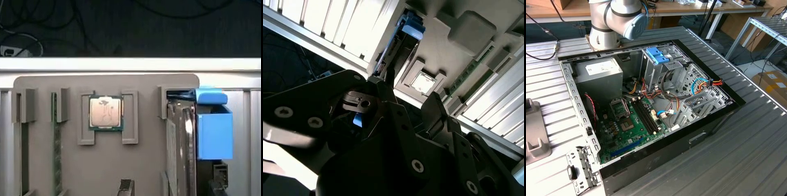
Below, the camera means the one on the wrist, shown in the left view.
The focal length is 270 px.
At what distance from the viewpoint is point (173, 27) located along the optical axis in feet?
3.753

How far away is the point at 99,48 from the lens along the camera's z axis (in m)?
1.157

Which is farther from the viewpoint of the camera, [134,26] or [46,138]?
[134,26]

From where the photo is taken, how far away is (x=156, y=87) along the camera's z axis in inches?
12.05

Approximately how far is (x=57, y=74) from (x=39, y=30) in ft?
3.064

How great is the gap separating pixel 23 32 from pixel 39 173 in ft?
3.265

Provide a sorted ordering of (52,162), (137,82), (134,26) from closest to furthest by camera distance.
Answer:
(52,162) < (137,82) < (134,26)

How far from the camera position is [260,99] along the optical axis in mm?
307

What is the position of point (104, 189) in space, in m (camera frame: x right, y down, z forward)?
(-0.029, 0.101, 0.309)

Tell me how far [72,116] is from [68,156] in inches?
1.76

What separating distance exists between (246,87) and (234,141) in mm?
64

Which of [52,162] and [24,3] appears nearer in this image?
[52,162]

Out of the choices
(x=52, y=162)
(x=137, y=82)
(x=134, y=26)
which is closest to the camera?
(x=52, y=162)

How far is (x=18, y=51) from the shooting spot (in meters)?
1.165

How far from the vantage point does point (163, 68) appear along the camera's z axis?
0.310m

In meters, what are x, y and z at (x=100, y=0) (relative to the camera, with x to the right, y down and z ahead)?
(-0.126, -0.414, 1.155)

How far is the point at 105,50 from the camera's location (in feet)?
3.792

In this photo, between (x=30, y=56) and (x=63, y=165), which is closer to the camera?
(x=63, y=165)

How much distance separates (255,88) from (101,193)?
0.697ft

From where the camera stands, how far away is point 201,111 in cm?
15.6

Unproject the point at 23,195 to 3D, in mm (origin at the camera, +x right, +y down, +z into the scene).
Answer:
(-110, 101, 298)

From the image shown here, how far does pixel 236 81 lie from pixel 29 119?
0.764ft

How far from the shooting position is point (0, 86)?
0.320 metres
